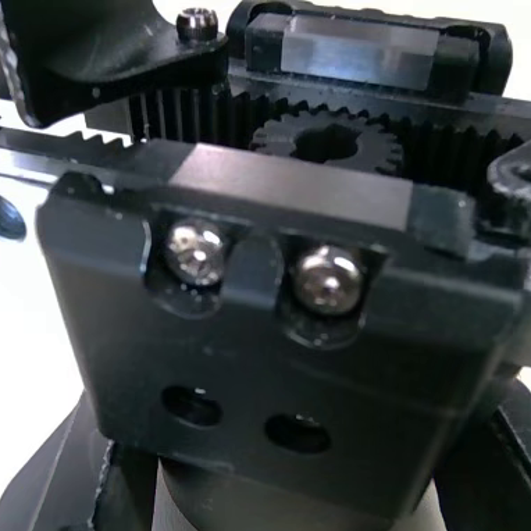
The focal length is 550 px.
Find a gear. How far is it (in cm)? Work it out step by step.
Position in the image: (324, 138)
Opposite edges: (263, 126), (402, 151)
Apparent size = sqrt((402 - 263)^2 + (151 - 126)^2) = 141 px
True size ≈ 1.5 cm
Distance from the camera = focal length * true size / apparent size = 550 * 1.5 / 141 = 5.9 cm
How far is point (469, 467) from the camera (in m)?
0.071
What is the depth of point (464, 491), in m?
0.072
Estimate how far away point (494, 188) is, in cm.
5.0
